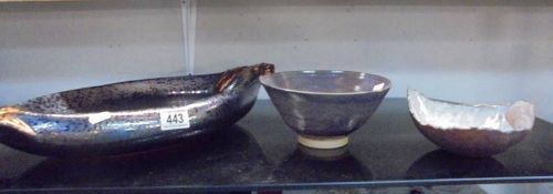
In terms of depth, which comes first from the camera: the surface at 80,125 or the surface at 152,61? the surface at 80,125
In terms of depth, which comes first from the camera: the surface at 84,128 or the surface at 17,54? the surface at 84,128
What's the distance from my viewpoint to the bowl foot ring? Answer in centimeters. 89 centimeters
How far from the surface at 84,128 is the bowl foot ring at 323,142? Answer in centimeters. 30 centimeters
